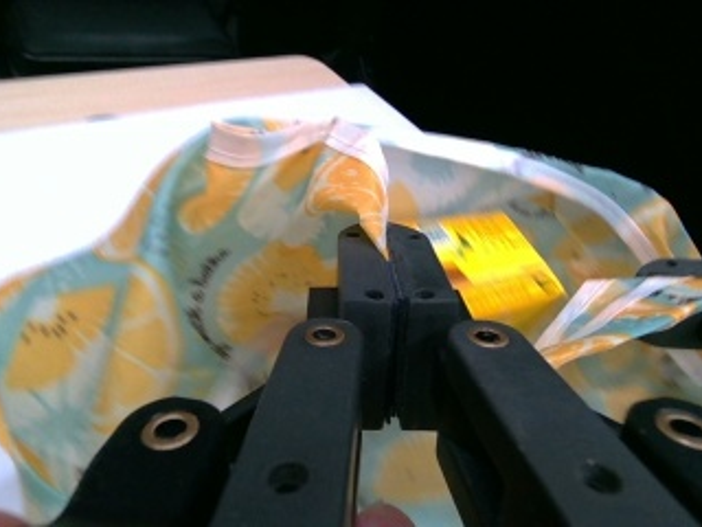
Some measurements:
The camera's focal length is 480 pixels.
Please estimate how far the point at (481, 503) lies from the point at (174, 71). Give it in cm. Approximately 45cm
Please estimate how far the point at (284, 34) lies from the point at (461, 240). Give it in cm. Approximately 105cm
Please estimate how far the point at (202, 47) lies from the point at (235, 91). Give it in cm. Approximately 60cm
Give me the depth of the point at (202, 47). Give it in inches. Approximately 36in
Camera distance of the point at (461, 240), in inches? Approximately 6in
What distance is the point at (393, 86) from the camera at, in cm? Approximately 115cm
